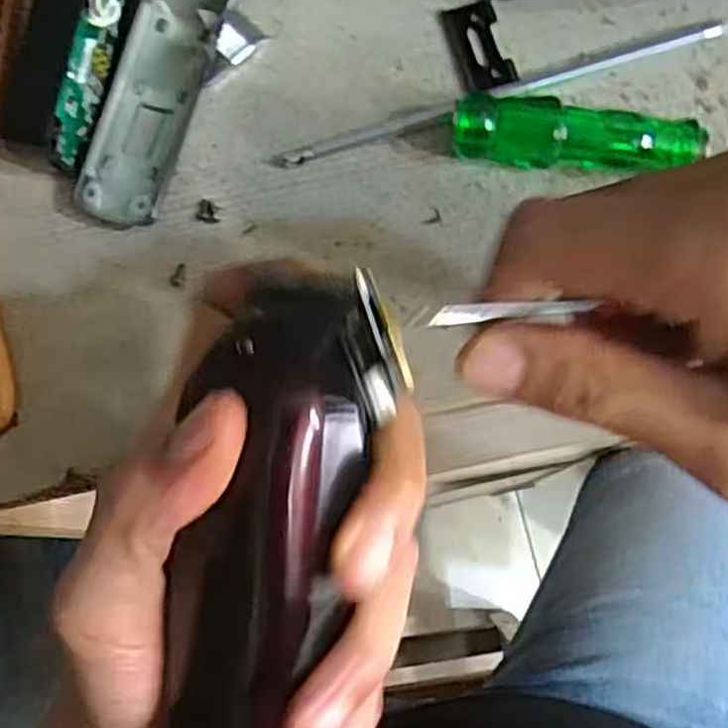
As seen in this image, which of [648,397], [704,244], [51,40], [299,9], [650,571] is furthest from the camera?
[650,571]

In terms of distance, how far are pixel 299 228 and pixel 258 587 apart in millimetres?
163

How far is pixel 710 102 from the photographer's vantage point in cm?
31.6

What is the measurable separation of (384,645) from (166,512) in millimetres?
66

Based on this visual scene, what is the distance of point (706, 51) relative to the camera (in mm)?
321

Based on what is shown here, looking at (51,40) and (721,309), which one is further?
(51,40)

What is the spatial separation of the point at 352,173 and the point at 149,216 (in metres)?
0.081

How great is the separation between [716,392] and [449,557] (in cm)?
103.1

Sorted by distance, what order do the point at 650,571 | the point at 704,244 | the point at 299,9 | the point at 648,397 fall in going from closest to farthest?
the point at 704,244
the point at 648,397
the point at 299,9
the point at 650,571

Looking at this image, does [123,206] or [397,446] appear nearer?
[397,446]

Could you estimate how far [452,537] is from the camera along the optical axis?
3.841 feet

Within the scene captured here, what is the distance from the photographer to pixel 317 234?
30.8 cm

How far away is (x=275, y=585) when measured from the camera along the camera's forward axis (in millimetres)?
184

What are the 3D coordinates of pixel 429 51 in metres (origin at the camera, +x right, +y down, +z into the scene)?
(0.027, -0.130, 0.325)

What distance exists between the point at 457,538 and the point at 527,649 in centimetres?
56.9

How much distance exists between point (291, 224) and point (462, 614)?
957mm

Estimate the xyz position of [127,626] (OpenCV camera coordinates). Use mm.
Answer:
(-57, 63, 188)

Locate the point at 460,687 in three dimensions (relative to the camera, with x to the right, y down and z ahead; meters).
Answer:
(0.078, 0.262, 0.636)

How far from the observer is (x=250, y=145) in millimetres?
317

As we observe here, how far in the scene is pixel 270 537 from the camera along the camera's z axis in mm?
183

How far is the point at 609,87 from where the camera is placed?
32.0 cm

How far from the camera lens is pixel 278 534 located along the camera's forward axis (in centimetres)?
18.3

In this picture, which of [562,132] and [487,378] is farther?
[562,132]
